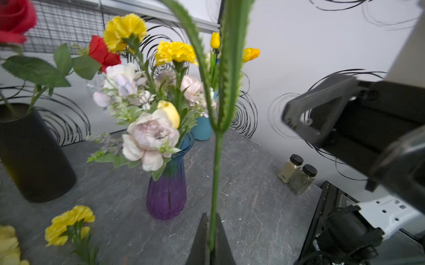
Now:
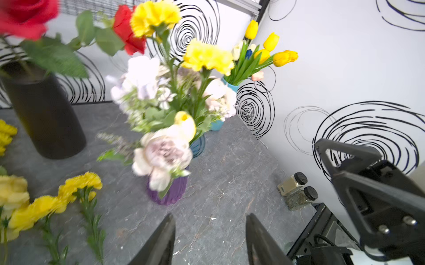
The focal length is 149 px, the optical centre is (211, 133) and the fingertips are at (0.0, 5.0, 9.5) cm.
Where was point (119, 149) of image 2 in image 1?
[107, 145]
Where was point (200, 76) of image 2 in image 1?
[174, 73]
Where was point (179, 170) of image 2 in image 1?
[168, 146]
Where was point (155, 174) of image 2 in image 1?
[147, 159]
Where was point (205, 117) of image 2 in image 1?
[187, 110]
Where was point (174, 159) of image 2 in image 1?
[161, 134]
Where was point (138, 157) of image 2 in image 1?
[127, 141]
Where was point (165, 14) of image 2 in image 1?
[132, 26]
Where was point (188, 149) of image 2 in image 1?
[175, 129]
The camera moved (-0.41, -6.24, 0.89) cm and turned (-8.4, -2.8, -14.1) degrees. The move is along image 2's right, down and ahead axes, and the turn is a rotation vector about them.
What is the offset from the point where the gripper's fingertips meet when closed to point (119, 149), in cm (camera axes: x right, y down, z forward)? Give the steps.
Match in image 1: (107, 145)
Lens distortion: small
Corrected for the turn = (107, 145) rotated by (8.4, 2.8, 14.1) degrees = (119, 99)
Disparity in y = 99 − 149 = -50 px
Pixels from centre = 99 − 133 = -34 px
Depth = (focal length × move down − pixels from centre × move ahead) ÷ disparity = (149 × (-6.24) − (-34) × 0.89) ÷ (-50) = (-929.76 − (-30.26)) ÷ (-50) = -899.5 ÷ (-50) = 18.0 cm
Right of the camera ≈ -11.1 cm
Down from the camera ≈ 1.7 cm
Offset = (right, down, depth) − fingertips = (-11.1, 1.7, 18.0) − (0.0, 5.0, 9.5) = (-11.1, -3.3, 8.5) cm
If I closed now, would that point be between the fingertips? no
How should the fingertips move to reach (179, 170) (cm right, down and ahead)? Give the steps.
Match in image 1: (168, 146)
Lens distortion: small
Corrected for the turn = (168, 146) rotated by (8.4, 2.8, 14.1) degrees = (176, 114)
Disparity in y = 114 − 170 = -56 px
Pixels from centre = 114 − 133 = -19 px
Depth = (focal length × move down − pixels from centre × move ahead) ÷ disparity = (149 × (-6.24) − (-19) × 0.89) ÷ (-56) = (-929.76 − (-16.91)) ÷ (-56) = -912.85 ÷ (-56) = 16.3 cm
Right of the camera ≈ -3.5 cm
Down from the camera ≈ 3.7 cm
Offset = (right, down, depth) − fingertips = (-3.5, 3.7, 16.3) − (0.0, 5.0, 9.5) = (-3.5, -1.3, 6.8) cm
If I closed now, would that point be between the fingertips? no
